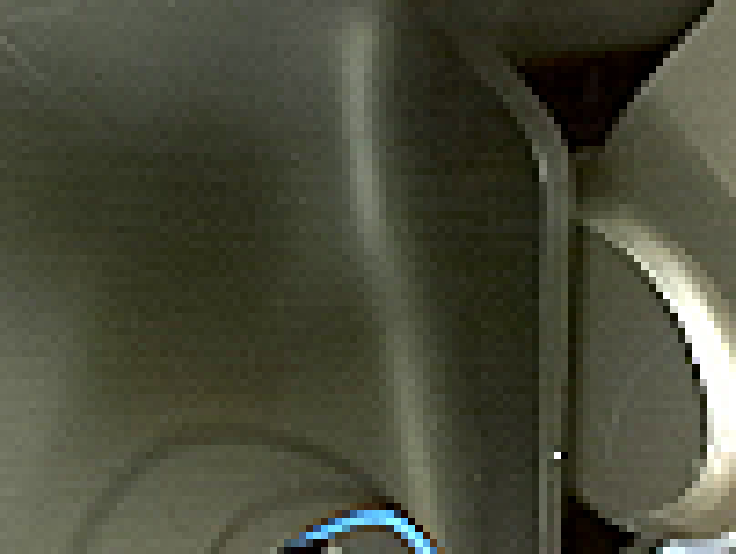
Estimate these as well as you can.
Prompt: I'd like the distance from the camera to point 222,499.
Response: Approximately 186 mm

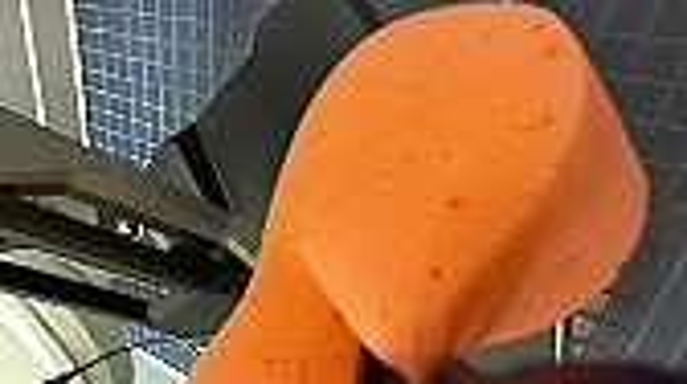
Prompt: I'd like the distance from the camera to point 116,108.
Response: Approximately 985 mm

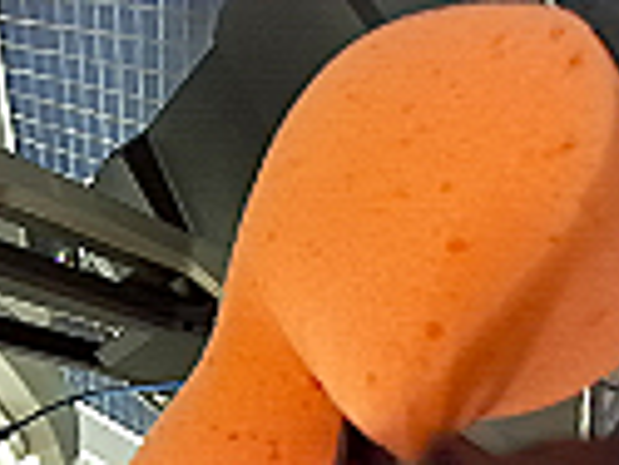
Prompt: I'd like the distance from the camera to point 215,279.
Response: Approximately 319 mm

